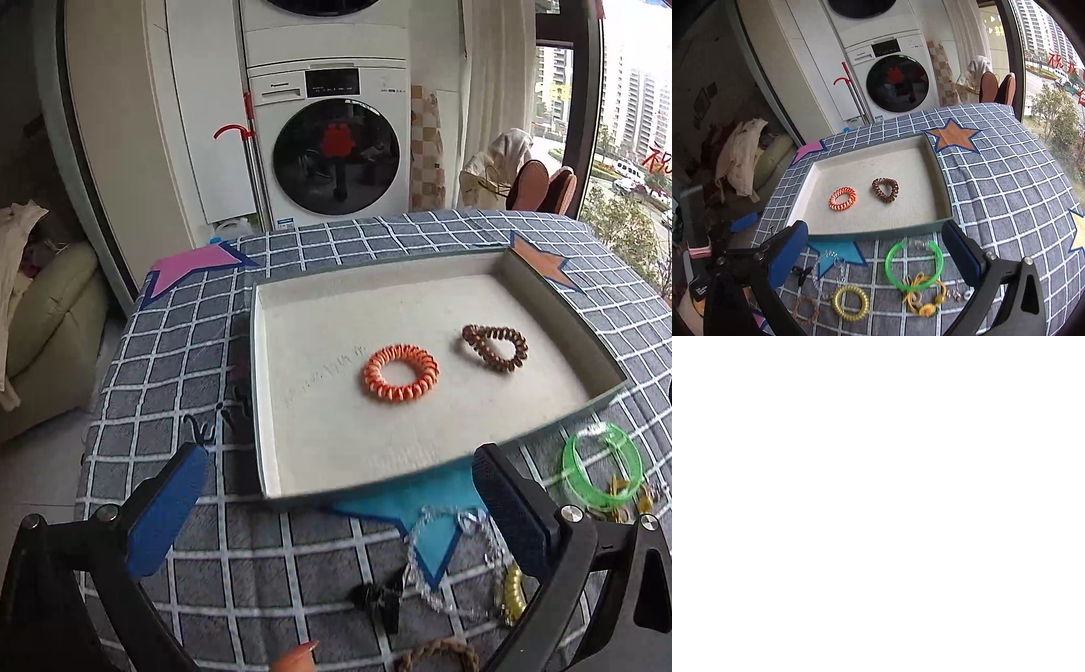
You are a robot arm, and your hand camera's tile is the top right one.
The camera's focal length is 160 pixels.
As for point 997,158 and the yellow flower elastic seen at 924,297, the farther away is point 997,158.
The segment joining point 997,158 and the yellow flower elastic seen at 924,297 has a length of 11.0 in.
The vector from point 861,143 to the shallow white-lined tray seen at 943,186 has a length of 11.1 in.
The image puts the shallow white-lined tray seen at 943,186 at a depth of 9.0 in.
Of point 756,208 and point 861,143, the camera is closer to point 861,143.
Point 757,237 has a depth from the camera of 12.5 in.
